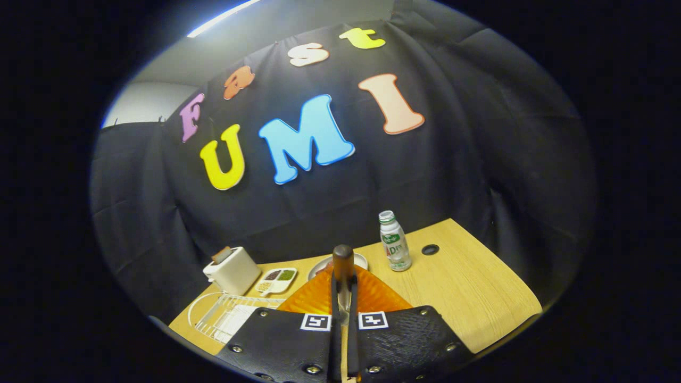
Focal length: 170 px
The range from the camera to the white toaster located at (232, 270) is 19 inches.
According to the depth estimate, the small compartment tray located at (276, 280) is 21 inches from the camera.
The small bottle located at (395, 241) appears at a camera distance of 15 inches.
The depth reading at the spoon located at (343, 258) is 4 inches.
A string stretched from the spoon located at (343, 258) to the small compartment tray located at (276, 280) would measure 23 inches.
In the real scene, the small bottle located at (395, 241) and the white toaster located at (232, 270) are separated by 23 inches, point to point.
